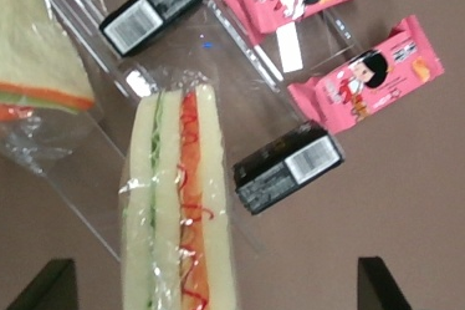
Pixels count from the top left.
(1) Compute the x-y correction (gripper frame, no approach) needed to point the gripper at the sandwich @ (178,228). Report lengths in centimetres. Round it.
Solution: Left 3 cm, down 2 cm.
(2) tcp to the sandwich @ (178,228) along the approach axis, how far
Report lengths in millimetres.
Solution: Around 78 mm.
